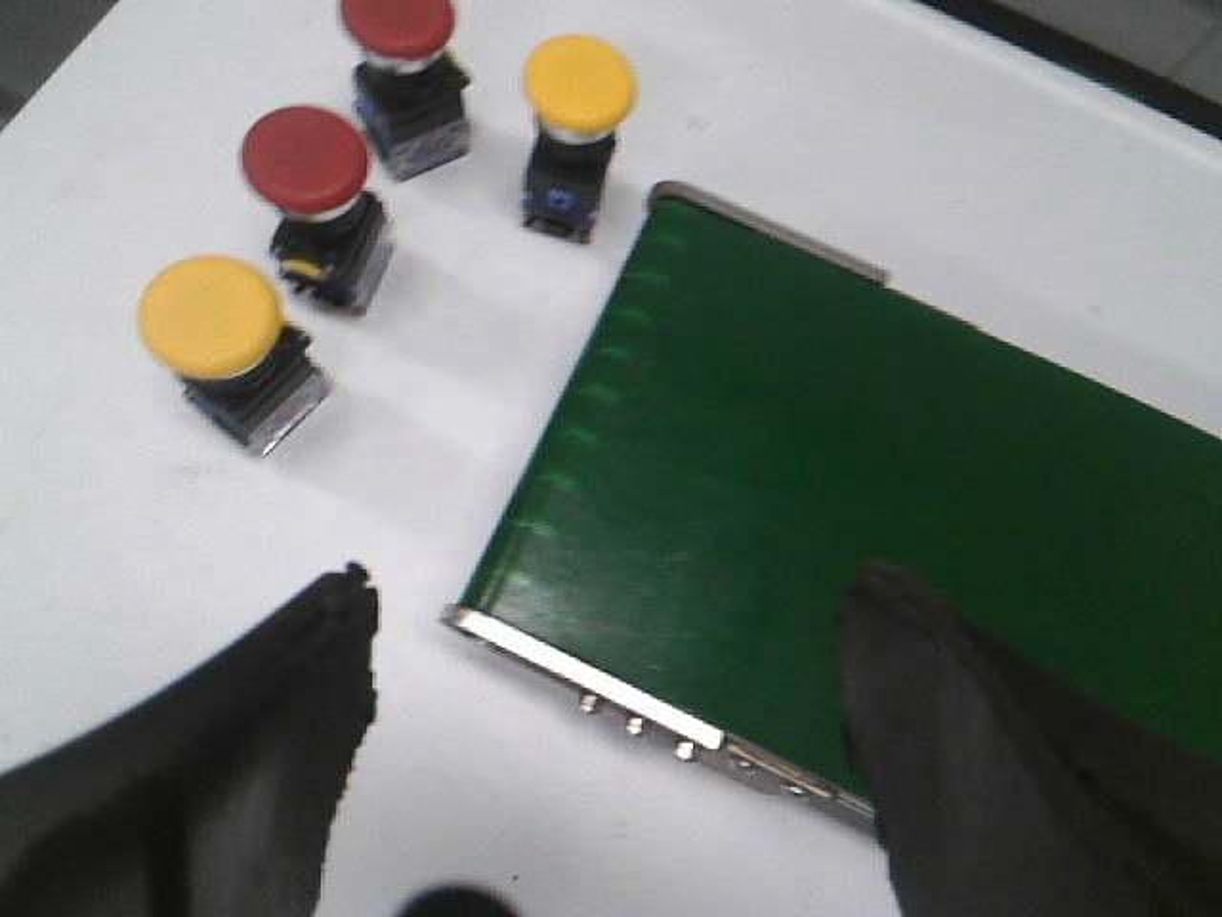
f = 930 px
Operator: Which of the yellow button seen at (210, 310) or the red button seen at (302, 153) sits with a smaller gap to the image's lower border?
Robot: the yellow button
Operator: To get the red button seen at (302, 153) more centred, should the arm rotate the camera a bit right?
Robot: no
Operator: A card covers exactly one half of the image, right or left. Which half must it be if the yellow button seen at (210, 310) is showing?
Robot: right
